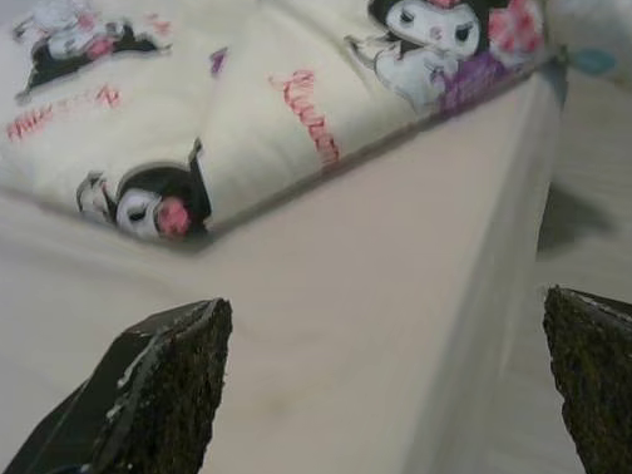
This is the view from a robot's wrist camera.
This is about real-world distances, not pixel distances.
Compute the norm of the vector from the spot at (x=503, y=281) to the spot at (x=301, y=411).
Approx. 9.9 inches.
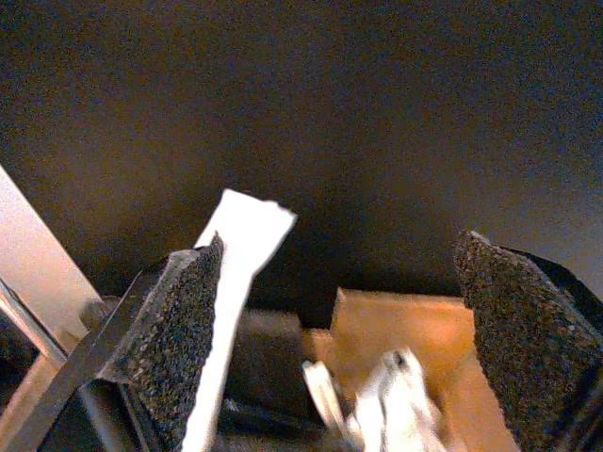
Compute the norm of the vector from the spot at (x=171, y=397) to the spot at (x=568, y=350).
Approx. 2.8 inches.
